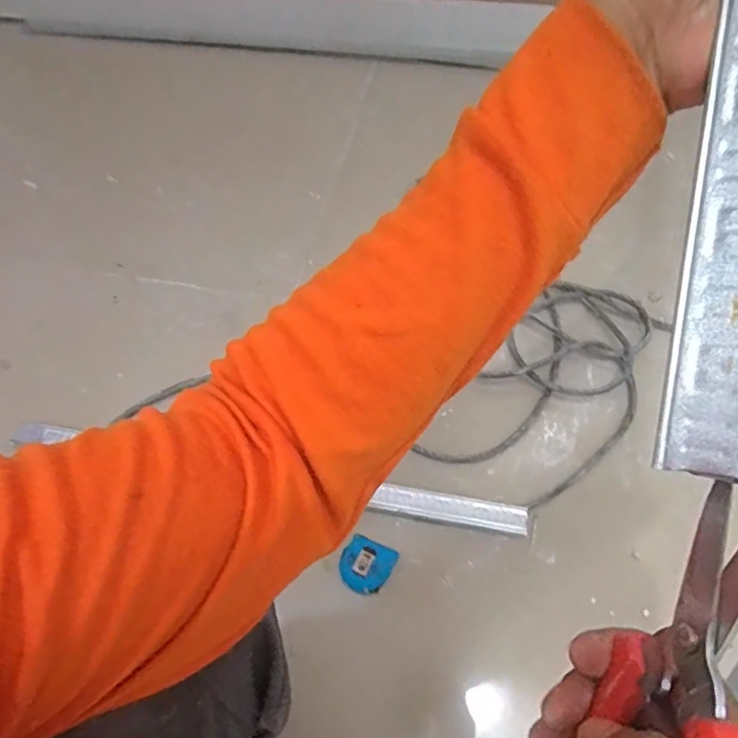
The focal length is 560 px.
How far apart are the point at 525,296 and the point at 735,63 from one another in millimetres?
112

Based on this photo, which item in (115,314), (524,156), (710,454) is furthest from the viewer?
(115,314)

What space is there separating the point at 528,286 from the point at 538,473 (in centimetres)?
51.2

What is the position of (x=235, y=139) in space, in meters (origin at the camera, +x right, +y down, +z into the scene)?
(-0.287, -0.494, 1.224)

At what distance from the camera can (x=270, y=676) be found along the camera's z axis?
0.30 m

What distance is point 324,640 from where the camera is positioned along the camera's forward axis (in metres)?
0.65

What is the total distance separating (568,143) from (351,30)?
1.04m

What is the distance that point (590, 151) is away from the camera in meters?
0.22

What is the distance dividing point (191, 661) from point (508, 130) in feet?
0.87

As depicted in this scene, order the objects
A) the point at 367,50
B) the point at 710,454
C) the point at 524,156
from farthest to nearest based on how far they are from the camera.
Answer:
the point at 367,50 → the point at 524,156 → the point at 710,454

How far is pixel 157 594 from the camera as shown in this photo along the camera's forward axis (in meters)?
0.21

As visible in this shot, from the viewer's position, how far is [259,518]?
0.805 ft

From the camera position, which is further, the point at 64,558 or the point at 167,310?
the point at 167,310

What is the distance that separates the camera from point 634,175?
0.804 ft

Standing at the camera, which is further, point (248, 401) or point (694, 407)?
point (248, 401)

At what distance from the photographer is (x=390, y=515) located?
0.69m

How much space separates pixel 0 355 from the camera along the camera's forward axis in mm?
878

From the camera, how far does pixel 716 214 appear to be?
0.635ft

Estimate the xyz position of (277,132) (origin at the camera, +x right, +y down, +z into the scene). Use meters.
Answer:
(-0.201, -0.525, 1.262)

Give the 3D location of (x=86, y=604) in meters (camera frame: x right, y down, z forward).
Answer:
(-0.097, 0.082, 0.195)

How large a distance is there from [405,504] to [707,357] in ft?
1.71

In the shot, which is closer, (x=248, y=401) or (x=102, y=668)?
(x=102, y=668)

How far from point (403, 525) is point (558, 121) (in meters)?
0.56
